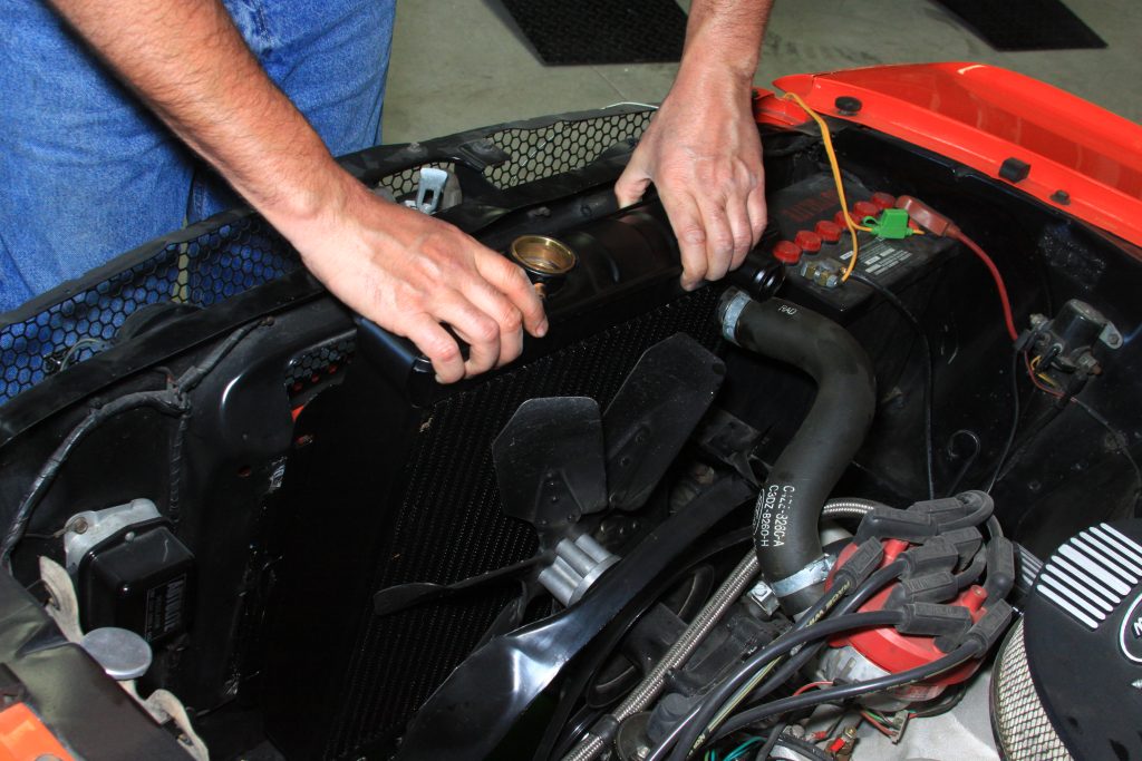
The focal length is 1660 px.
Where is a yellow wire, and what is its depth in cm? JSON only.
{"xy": [835, 179], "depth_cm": 137.4}
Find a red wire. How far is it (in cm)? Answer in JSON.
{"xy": [995, 279], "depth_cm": 133.6}
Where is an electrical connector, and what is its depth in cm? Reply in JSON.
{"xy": [935, 621], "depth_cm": 101.8}
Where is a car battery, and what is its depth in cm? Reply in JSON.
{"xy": [831, 244], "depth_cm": 132.1}
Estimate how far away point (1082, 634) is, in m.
0.993
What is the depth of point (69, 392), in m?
1.015
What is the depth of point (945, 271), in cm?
135.4
